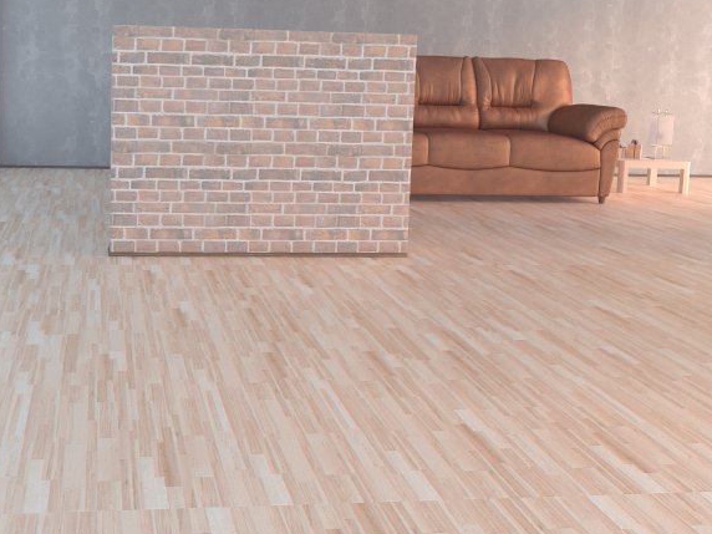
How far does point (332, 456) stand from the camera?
2.70 m

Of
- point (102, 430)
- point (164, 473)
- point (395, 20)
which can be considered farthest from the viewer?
point (395, 20)

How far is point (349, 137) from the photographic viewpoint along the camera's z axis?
17.0 feet

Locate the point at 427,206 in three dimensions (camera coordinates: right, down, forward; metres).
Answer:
(0.46, -0.40, 7.16)

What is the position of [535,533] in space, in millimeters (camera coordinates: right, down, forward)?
(365, 543, 2343)

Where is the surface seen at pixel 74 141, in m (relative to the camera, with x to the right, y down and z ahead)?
(-2.19, -0.97, 8.41)

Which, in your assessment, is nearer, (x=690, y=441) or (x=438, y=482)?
(x=438, y=482)

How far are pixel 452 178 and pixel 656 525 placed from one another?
5.04m

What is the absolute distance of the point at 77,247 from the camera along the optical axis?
5207 millimetres

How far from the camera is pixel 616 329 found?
13.5 ft

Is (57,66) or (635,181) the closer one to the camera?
(57,66)

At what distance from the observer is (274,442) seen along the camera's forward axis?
2768mm

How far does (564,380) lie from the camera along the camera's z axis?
344cm

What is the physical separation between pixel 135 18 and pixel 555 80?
321 cm

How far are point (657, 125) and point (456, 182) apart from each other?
2011 mm

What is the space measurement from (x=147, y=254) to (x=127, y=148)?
50 centimetres

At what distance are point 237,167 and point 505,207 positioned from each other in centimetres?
266

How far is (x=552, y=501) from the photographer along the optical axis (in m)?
2.52

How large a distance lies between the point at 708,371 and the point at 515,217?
3.27 m

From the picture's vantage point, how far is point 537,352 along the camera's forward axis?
3.74 meters

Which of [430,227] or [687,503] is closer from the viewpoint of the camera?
[687,503]

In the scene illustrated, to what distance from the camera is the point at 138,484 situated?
2.46m

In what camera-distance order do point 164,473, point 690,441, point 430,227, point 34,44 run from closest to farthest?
point 164,473 → point 690,441 → point 430,227 → point 34,44
